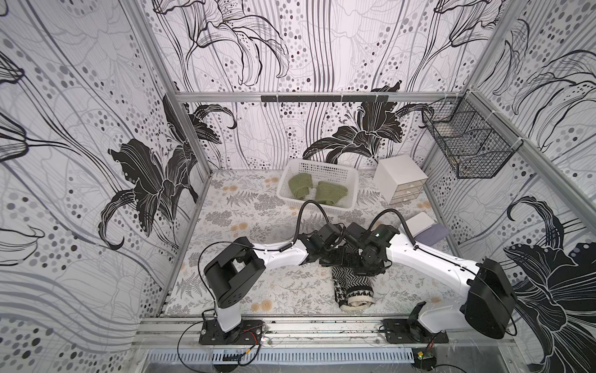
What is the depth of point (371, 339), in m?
0.74
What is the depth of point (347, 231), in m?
0.67
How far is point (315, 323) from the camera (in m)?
0.78
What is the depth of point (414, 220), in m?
0.98
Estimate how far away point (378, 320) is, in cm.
78.4
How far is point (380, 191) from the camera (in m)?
1.14
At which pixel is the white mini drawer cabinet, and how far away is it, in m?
(399, 179), 0.999 m
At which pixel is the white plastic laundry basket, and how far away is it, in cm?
(335, 186), 105.3 cm
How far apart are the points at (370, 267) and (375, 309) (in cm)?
22.2
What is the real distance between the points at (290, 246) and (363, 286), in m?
0.33
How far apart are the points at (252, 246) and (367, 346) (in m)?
0.54
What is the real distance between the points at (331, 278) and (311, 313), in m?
0.14
